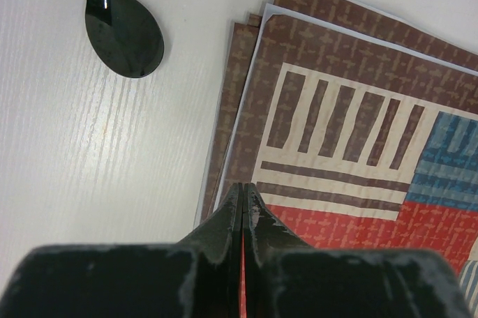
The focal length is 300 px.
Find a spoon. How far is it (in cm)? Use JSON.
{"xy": [124, 33], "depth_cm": 17.0}
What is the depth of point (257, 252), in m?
0.069
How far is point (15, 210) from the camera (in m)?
0.203
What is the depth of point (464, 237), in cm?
28.8
